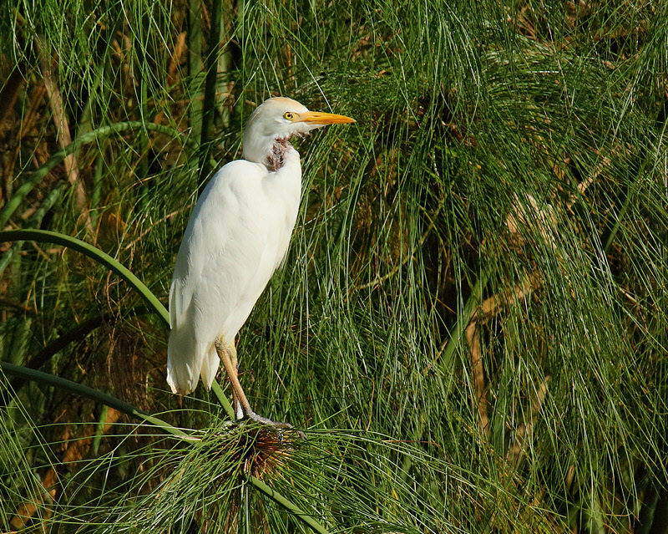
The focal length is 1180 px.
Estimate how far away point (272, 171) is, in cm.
114.6
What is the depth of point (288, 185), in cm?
112.6
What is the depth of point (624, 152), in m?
1.171
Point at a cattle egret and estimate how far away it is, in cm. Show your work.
Location: (237, 248)
Endpoints: (184, 394), (287, 100)
Size in pixels = sqrt((287 - 184)^2 + (394 - 100)^2) = 312 px
Physical size: about 30.0 cm
Distance from the camera = focal length * physical size / size in pixels = 1180 * 30.0 / 312 = 113.5 cm
